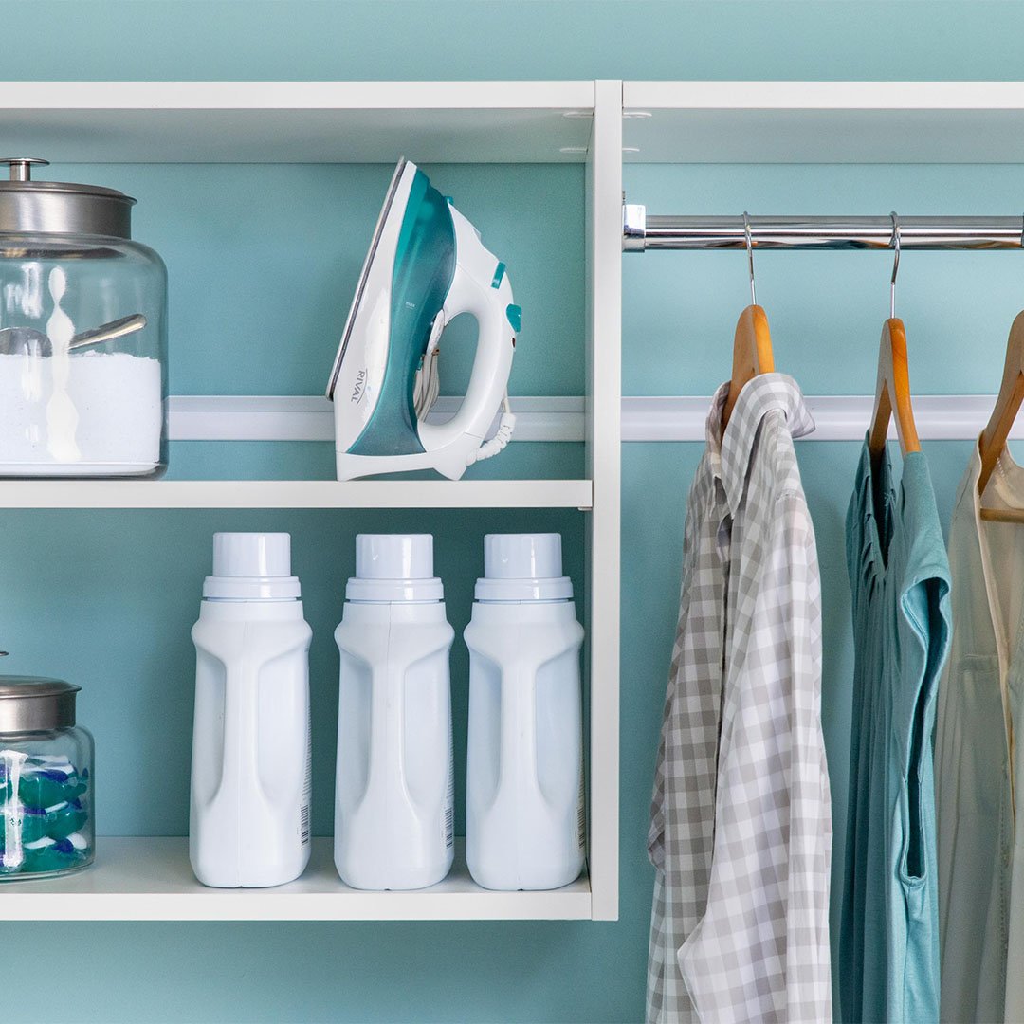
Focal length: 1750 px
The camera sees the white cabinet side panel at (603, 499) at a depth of 134 centimeters.
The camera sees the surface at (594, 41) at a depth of 156 centimeters.
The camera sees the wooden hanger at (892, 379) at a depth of 138 centimeters.
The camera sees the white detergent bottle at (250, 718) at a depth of 134 centimeters.
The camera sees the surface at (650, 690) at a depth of 157 centimeters.
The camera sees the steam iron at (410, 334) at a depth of 137 centimeters.
